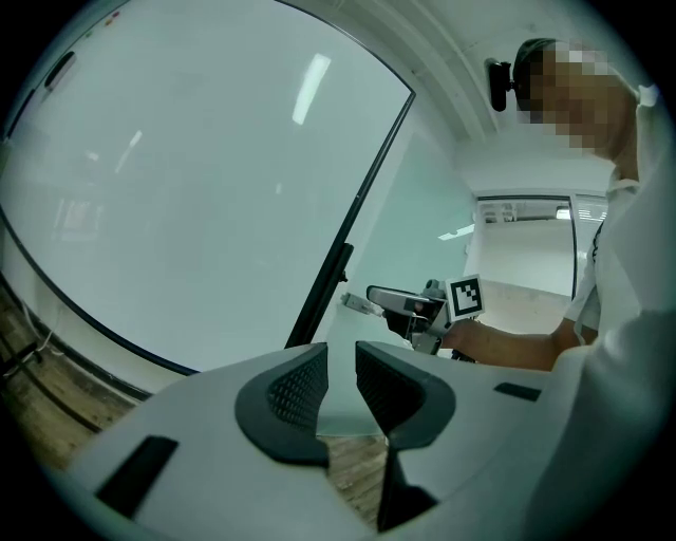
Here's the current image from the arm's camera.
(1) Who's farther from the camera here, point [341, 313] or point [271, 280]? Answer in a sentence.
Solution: Point [341, 313] sits farther back.
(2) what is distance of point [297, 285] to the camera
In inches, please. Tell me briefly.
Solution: 29.3 in.
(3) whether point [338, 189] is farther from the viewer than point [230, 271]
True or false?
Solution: true
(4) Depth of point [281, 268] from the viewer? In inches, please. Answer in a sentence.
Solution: I'd say 27.7 in.
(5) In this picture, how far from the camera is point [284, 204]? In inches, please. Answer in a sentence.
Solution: The depth is 26.3 in.
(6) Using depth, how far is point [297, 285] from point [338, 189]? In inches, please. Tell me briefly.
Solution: About 20.7 in apart.
